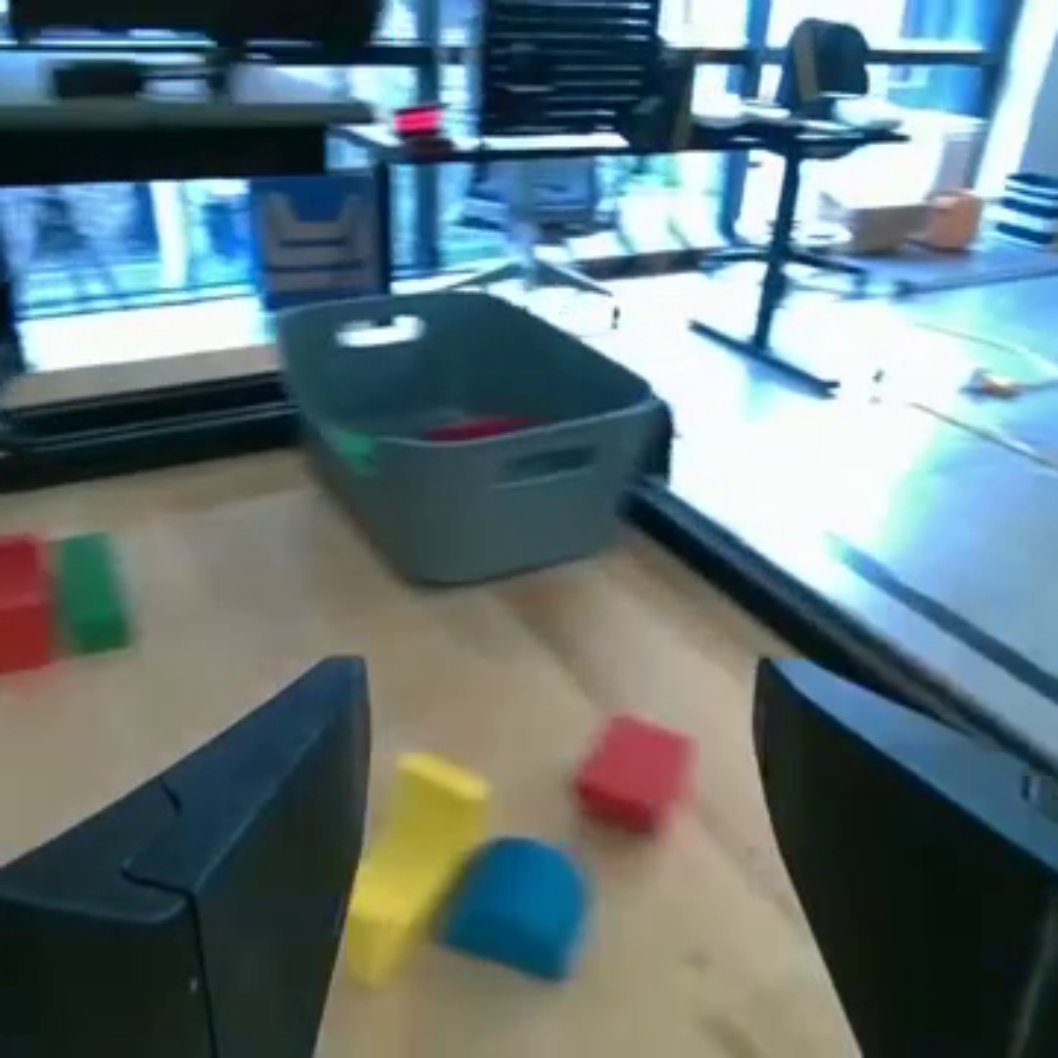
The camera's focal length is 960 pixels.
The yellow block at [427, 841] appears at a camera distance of 11.4 inches.
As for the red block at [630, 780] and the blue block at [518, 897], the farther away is the red block.
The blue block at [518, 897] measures 1.4 inches across.
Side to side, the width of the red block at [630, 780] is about 1.2 inches.
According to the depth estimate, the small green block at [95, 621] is 15.1 inches from the camera.
